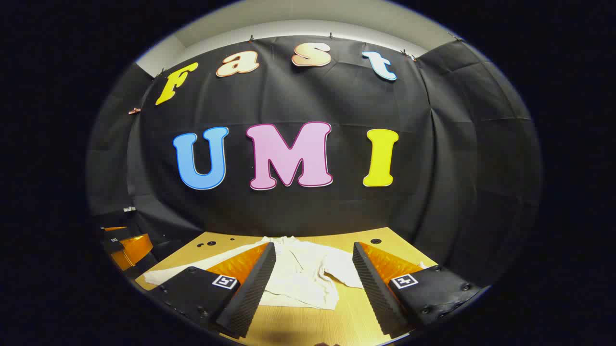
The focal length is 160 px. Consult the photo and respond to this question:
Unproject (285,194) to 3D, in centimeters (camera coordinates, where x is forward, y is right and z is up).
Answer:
(67.8, -10.3, -8.8)

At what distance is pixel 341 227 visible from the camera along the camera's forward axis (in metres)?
0.761

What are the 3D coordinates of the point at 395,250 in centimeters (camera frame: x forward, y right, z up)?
(52.7, 37.9, -36.6)

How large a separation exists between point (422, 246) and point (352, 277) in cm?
55.6

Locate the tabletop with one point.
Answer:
(308, 329)

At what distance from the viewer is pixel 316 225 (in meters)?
0.750

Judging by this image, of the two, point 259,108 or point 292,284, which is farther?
point 259,108

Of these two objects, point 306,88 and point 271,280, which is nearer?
point 271,280

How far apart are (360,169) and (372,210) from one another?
260 millimetres

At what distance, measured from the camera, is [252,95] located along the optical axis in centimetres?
58.9

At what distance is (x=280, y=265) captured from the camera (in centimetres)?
48.9

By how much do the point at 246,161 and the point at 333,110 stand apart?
470 mm

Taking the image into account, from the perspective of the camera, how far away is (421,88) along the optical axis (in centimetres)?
66.3

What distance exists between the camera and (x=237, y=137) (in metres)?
0.605

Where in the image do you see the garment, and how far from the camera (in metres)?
(308, 276), 0.428 metres

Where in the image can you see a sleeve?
(156, 277)

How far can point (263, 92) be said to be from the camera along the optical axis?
594 millimetres

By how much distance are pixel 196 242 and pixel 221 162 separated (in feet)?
1.713

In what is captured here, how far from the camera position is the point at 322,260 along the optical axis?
0.538m
